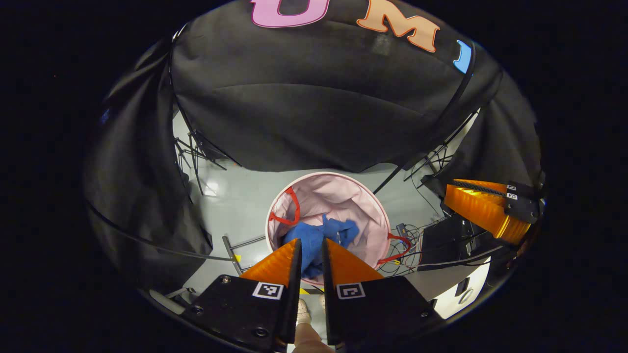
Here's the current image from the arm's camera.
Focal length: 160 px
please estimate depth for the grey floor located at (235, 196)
889 mm

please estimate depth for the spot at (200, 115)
530 mm

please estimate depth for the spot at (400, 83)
406 mm

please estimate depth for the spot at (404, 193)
981 mm

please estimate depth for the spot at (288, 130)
653 mm

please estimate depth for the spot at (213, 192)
880 mm

